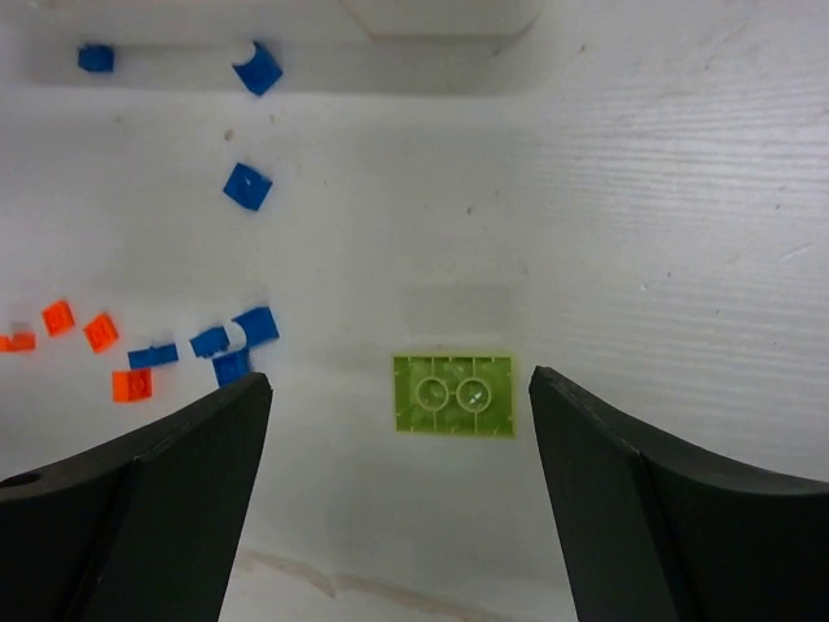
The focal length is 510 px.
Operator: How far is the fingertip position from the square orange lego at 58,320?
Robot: 23.1 cm
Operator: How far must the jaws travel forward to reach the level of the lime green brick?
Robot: 2.0 cm
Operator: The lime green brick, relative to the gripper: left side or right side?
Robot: Right
